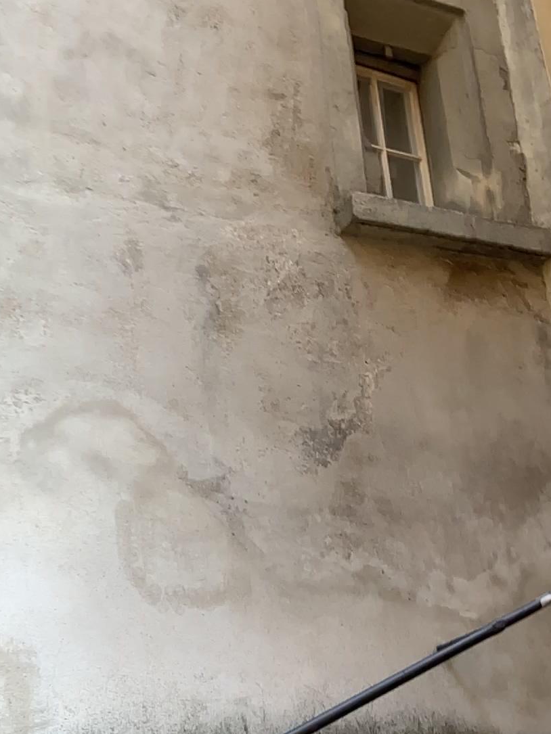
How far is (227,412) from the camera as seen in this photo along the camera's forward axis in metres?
2.86

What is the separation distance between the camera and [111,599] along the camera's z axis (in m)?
2.44

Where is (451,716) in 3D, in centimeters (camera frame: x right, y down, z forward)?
(44, 87, 270)

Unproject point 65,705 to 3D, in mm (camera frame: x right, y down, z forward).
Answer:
(-443, 717, 2264)

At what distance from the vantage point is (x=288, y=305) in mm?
3114

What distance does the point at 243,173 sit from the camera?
10.5 ft

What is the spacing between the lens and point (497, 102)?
387cm

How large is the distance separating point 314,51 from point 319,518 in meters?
1.55

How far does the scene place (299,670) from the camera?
2580 millimetres

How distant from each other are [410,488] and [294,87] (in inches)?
51.7

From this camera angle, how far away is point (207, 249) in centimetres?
304

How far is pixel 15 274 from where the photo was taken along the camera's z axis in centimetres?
269

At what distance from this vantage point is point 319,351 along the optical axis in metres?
3.10

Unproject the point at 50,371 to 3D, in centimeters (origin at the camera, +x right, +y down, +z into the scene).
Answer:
(-55, 1, 264)

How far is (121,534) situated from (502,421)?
1.32m
